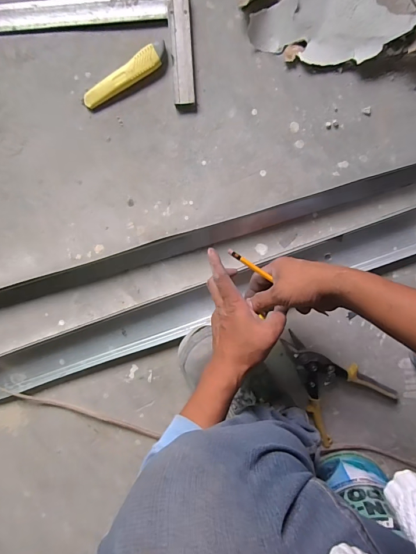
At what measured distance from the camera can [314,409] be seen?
0.601 m

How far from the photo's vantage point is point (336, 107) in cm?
53.2

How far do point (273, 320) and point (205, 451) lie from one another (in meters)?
0.222

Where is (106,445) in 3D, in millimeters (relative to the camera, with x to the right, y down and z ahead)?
(-199, 332, 650)

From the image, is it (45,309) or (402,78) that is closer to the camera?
(402,78)

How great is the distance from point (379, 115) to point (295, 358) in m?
0.424

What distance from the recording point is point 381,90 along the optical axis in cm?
52.6

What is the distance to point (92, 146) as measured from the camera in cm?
56.1

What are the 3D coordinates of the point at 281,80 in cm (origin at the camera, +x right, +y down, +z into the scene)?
(11.7, -31.2, 53.2)

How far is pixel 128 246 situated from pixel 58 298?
0.167 m

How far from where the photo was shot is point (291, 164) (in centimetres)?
55.3

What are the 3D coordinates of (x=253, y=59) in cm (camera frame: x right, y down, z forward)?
(7.3, -34.5, 53.3)

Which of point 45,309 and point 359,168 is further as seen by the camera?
point 45,309

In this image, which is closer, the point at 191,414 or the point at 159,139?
the point at 191,414

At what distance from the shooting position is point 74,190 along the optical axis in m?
0.572

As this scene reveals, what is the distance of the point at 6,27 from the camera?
0.541 meters

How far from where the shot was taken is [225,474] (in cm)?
20.0

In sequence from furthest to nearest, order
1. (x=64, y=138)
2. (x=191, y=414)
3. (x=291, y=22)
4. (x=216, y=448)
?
(x=64, y=138), (x=291, y=22), (x=191, y=414), (x=216, y=448)

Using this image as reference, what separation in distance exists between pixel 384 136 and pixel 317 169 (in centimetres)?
11.4

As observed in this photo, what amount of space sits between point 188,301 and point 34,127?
39.2cm

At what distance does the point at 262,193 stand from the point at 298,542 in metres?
0.477

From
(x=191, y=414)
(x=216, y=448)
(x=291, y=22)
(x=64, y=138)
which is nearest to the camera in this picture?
(x=216, y=448)

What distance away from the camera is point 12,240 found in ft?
1.946
